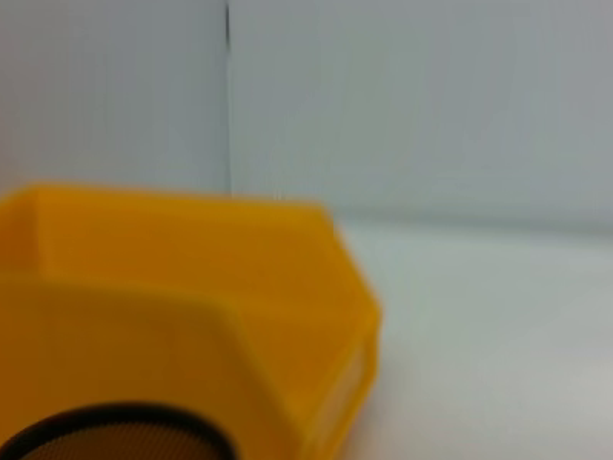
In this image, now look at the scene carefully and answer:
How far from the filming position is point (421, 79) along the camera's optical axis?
2.605 feet

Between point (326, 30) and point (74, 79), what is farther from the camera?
point (326, 30)

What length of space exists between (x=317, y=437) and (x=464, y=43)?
1.454ft

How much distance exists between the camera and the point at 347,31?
0.802 meters

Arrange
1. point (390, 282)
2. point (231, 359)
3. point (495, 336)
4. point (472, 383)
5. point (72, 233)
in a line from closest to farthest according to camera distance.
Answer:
point (231, 359)
point (72, 233)
point (472, 383)
point (495, 336)
point (390, 282)

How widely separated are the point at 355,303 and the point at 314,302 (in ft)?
0.094

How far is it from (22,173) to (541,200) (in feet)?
1.424

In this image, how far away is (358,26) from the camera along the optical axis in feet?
2.622

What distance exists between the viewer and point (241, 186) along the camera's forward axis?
862mm

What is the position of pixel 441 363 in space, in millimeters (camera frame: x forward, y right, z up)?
(686, 97, -96)

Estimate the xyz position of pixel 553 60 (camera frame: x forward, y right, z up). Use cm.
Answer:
(76.4, 19.4, 13.4)

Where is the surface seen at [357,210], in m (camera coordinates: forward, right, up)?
(0.836, 0.045, 0.018)

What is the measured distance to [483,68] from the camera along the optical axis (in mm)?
779

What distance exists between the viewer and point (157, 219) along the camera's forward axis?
1.782 ft

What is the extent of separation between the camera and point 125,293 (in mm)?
409

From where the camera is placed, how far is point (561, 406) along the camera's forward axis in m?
0.618

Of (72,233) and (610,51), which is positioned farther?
(610,51)

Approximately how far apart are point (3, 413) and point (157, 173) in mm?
314

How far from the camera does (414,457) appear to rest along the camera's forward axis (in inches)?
21.50

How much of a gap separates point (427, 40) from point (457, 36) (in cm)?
2.4

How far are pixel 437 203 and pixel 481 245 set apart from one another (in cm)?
5.1

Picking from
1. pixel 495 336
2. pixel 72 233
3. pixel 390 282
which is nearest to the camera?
pixel 72 233

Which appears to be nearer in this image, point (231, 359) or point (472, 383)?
point (231, 359)
